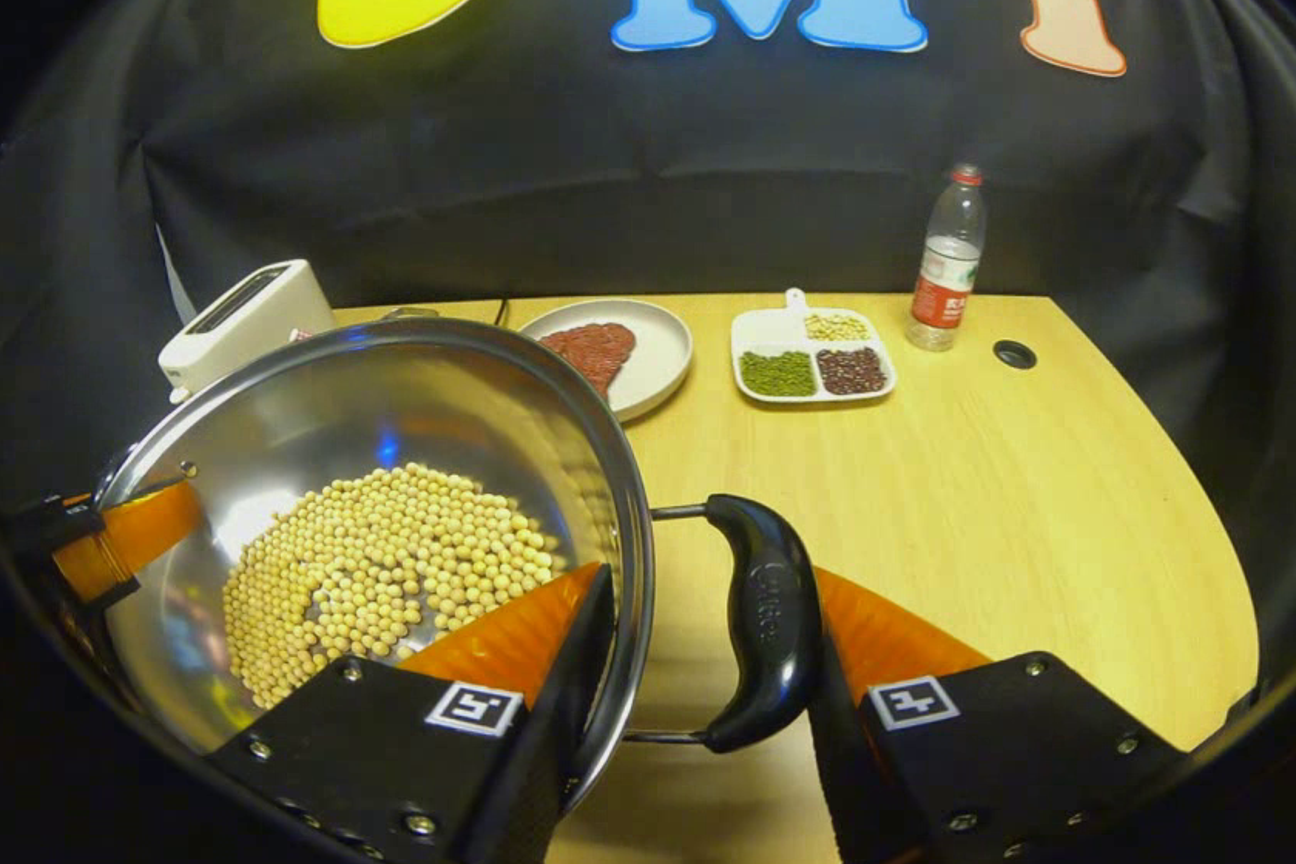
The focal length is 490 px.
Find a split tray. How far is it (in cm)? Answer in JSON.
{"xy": [759, 338], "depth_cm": 51.6}
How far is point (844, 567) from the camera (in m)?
0.30
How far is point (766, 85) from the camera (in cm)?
45.5
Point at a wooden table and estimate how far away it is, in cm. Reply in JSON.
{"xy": [1022, 523], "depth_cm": 30.0}
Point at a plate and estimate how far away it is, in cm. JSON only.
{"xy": [659, 377], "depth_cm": 49.2}
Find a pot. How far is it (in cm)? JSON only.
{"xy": [374, 523], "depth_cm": 18.2}
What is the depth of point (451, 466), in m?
0.21
